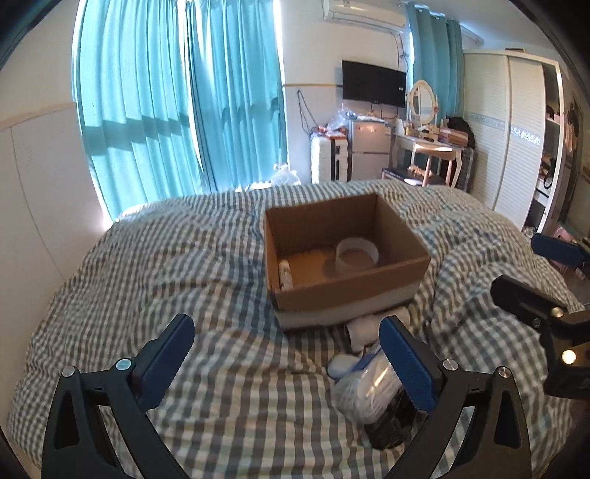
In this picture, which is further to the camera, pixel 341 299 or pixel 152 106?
pixel 152 106

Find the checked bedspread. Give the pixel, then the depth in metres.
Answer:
[184, 258], 0.392 metres

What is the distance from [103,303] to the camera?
0.360 meters

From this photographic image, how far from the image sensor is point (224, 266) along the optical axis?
16.00 inches

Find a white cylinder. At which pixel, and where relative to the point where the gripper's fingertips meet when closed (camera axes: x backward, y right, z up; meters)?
(363, 328), offset (-0.161, 0.107, -0.071)

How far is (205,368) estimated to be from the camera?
0.207m

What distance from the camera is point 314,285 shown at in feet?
0.826

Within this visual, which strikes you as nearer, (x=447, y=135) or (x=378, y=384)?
(x=378, y=384)

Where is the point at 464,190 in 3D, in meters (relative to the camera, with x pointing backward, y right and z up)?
(-2.030, 2.126, 0.749)

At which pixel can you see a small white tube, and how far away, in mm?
[285,275], 393 mm

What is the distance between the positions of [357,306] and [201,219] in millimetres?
446

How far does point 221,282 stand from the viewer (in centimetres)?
35.3

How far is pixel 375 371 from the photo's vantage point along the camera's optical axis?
20.8cm

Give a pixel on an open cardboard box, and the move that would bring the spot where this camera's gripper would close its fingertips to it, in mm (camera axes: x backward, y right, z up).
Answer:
(369, 287), offset (-136, 103, -9)

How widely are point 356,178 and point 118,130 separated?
6.324 ft

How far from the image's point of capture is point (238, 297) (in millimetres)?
341

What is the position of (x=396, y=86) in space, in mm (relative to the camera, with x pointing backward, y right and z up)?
(-1687, 1147, 1734)

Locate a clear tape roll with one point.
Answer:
[357,254]

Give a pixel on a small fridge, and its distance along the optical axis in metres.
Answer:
(369,151), 1.845 metres

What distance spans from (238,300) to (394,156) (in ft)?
7.715

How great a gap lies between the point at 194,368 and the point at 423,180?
167.3 centimetres

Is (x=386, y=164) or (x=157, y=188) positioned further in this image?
(x=386, y=164)

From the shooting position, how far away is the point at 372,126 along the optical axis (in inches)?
67.84
